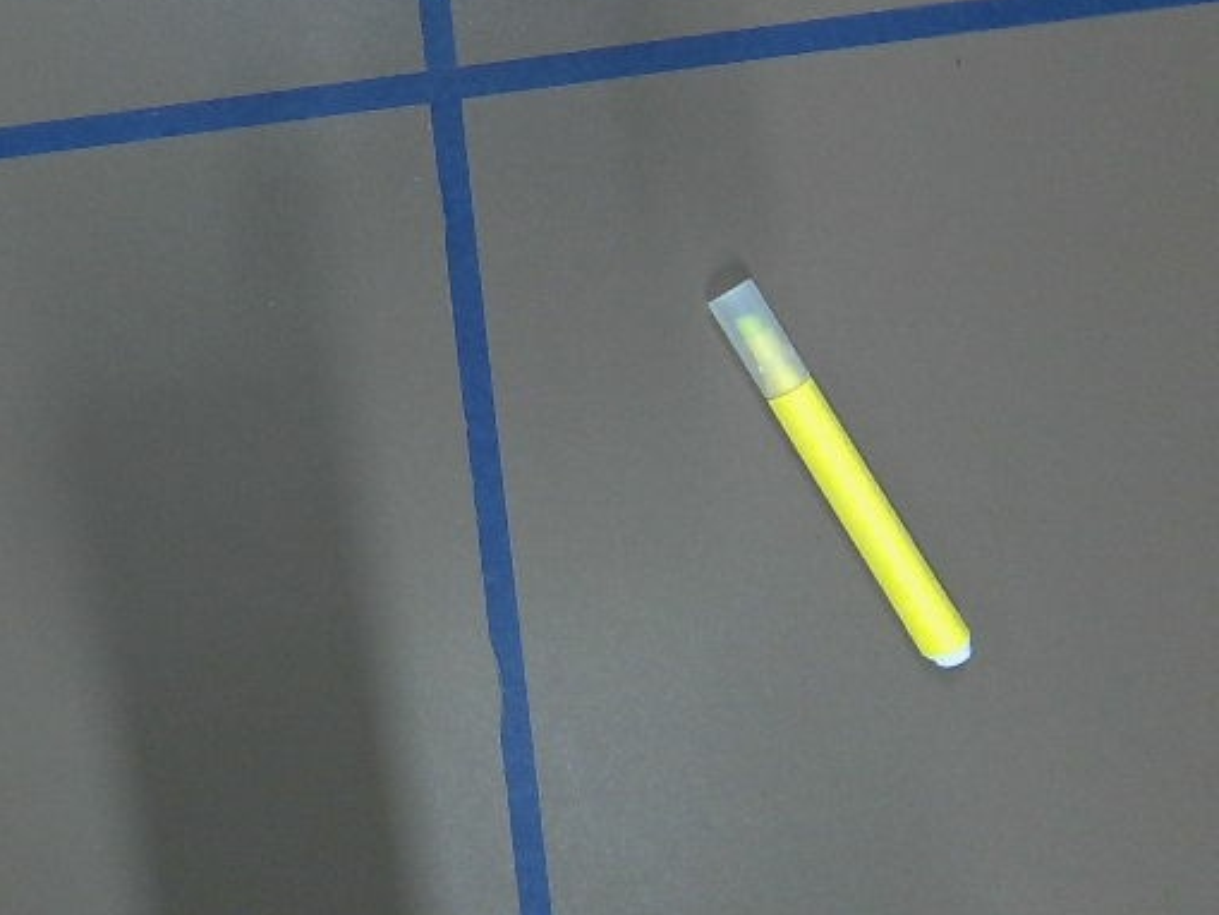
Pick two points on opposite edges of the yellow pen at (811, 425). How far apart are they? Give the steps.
Physical span ~ 13.5 cm
Endpoints: (729, 291), (959, 665)
Apparent span = sqrt((959 - 729)**2 + (665 - 291)**2) = 439 px
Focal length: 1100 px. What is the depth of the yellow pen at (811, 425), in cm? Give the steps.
Distance = focal length * physical span / apparent span = 1100 * 13.5 / 439 = 33.8 cm
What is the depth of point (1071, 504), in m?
0.348
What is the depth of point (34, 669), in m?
0.367
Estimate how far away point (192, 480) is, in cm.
36.2
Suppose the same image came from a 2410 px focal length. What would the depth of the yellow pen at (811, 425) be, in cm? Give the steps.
Distance = focal length * physical span / apparent span = 2410 * 13.5 / 439 = 74.1 cm
